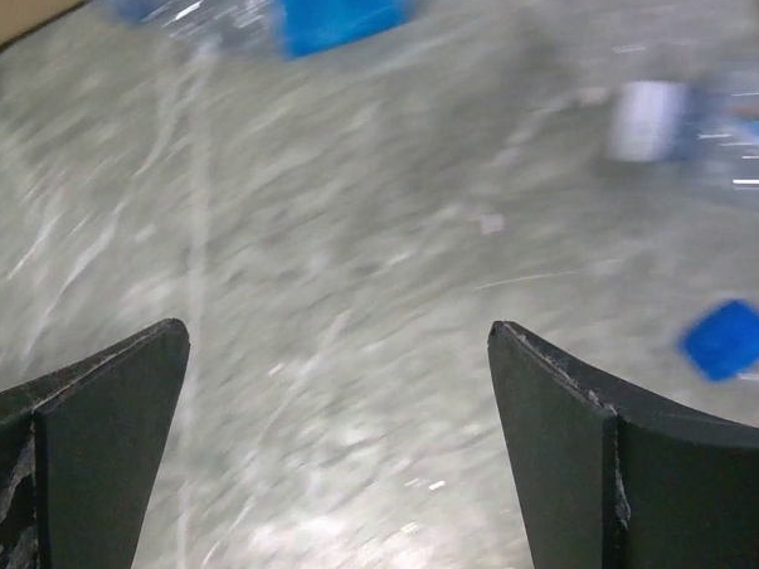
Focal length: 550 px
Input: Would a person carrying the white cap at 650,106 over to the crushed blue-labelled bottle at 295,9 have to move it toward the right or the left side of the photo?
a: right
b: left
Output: b
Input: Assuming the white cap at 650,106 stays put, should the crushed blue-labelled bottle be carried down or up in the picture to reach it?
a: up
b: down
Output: b
